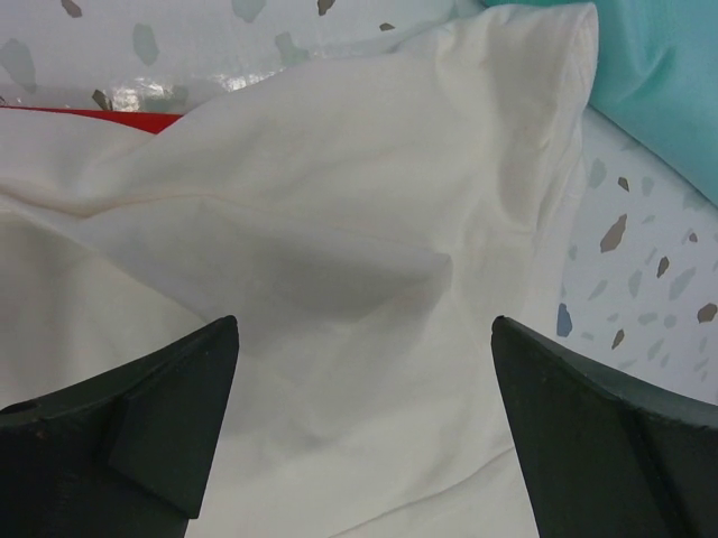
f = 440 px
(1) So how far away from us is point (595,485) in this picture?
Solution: 8 cm.
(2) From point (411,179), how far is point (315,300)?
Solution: 6 cm.
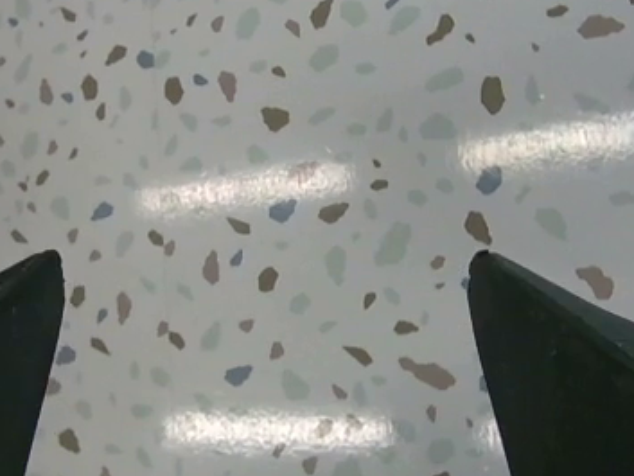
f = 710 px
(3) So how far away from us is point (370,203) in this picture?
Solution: 40 cm.
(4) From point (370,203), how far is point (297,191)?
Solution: 5 cm.
